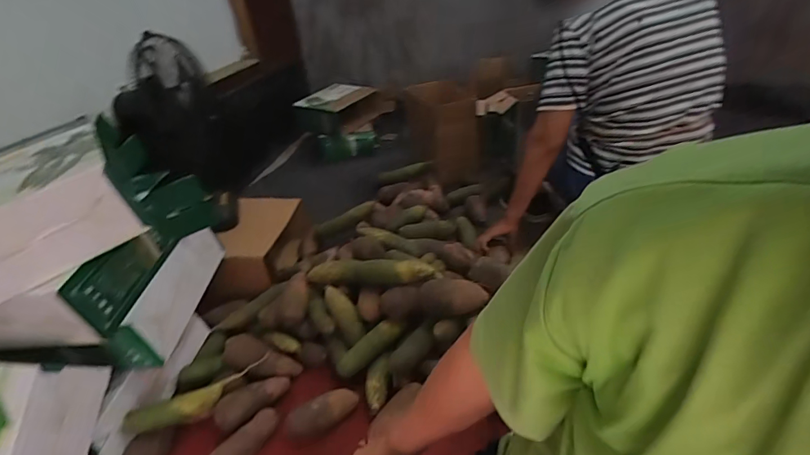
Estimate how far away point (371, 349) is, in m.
0.962
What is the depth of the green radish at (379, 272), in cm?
105.2
